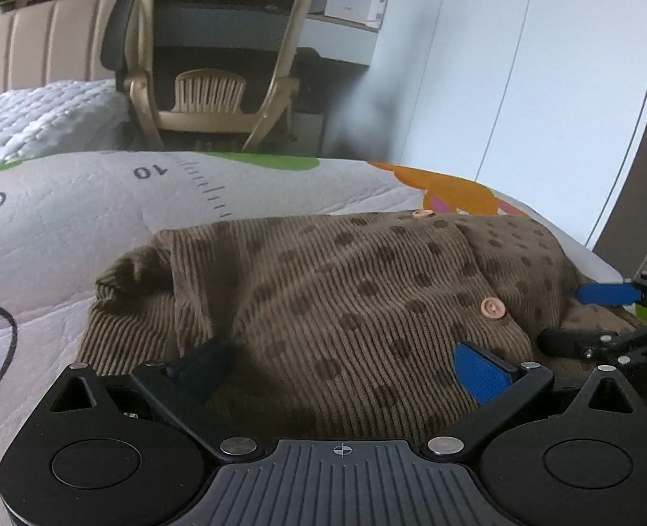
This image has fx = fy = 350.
I want the one farther from the camera, pixel x=350, y=325 or the printed quilt at x=59, y=240.
Answer:
The printed quilt at x=59, y=240.
From the camera's point of view, is pixel x=264, y=10 more than 40 cm away?
Answer:
Yes.
What is the distance between the camera and pixel x=224, y=50?
Answer:
80.9 cm.
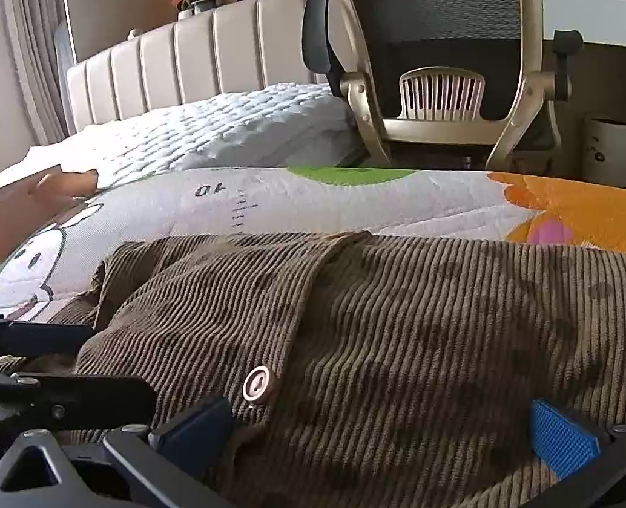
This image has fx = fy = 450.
I want the one farther from the camera, the cream-framed office chair at x=439, y=37 or pixel x=158, y=320.
Answer:
The cream-framed office chair at x=439, y=37.
From the camera's point of view, is pixel x=323, y=221 more than 61 cm away?
Answer:
No.
What is the distance between the camera and pixel x=204, y=455?
Answer:
10.4 cm.
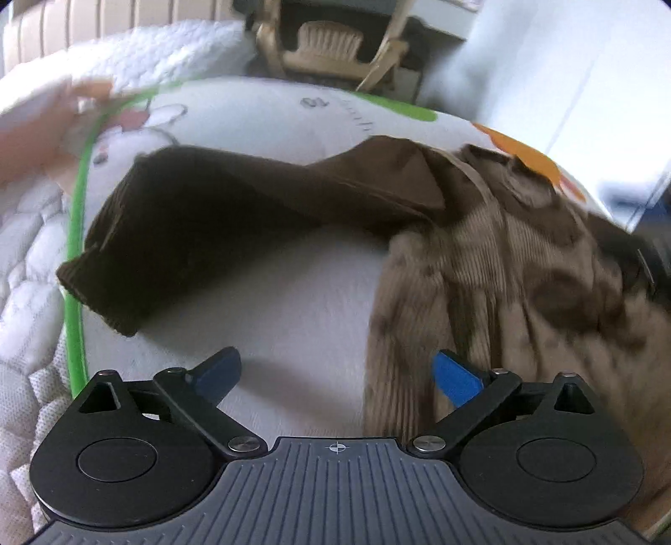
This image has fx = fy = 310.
I want the one farther from the camera, pixel x=574, y=113 or the white printed mat at x=268, y=285.
Answer:
Pixel x=574, y=113.
From the camera's point of view, is pixel x=163, y=413 more than 4.4 cm away?
Answer:
Yes.
What is the distance between the camera and pixel x=374, y=245?
Answer:
19.8 cm.
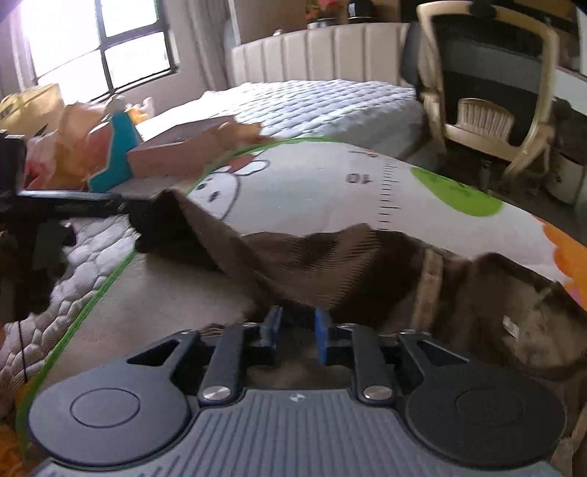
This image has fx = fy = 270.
I want the one farther from the camera, the white cartoon play mat at x=312, y=183 or the open cardboard box at x=176, y=154.
Answer:
The open cardboard box.
From the camera's point of view, is pixel x=311, y=251 more than 29 cm away?
Answer:
No.
What is the distance between the camera and the brown ribbed garment at x=349, y=264?
Answer:
20.3 cm.
